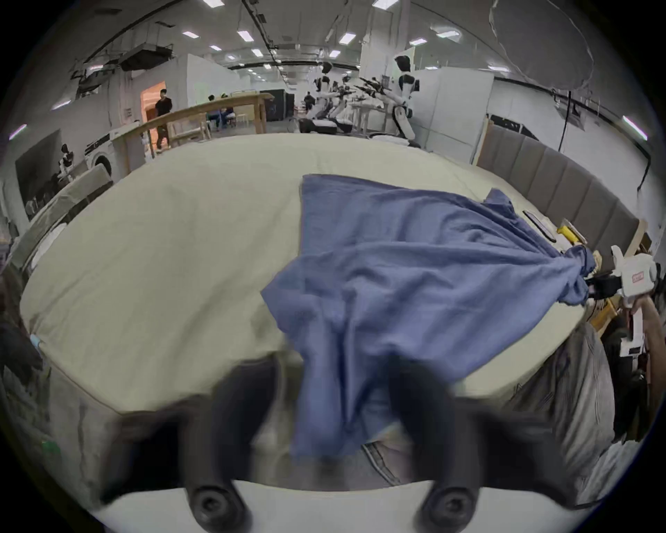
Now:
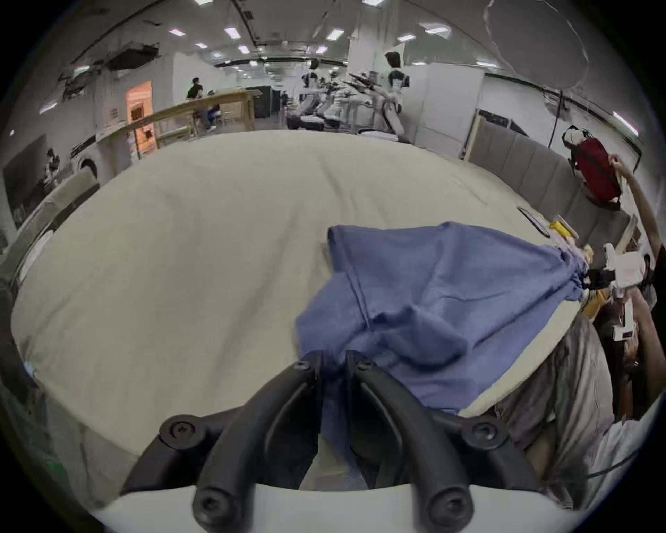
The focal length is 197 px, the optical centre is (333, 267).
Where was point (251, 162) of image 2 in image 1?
[254, 163]
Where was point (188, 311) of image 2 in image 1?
[177, 289]
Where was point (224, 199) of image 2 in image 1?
[223, 196]
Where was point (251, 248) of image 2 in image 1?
[239, 238]
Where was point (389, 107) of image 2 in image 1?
[399, 111]
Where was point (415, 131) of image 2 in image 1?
[426, 136]
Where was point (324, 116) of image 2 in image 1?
[337, 120]
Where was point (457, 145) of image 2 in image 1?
[468, 150]
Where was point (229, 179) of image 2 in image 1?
[231, 178]
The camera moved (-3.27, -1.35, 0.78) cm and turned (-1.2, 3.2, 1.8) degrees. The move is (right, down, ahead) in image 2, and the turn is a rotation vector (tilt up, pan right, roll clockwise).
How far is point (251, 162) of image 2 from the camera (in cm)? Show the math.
In image 1: (254, 163)
Lens distortion: too large to triangulate
Depth ≈ 38.1 cm
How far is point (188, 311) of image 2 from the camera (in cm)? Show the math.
In image 1: (177, 289)
Lens distortion: too large to triangulate
Depth ≈ 12.5 cm
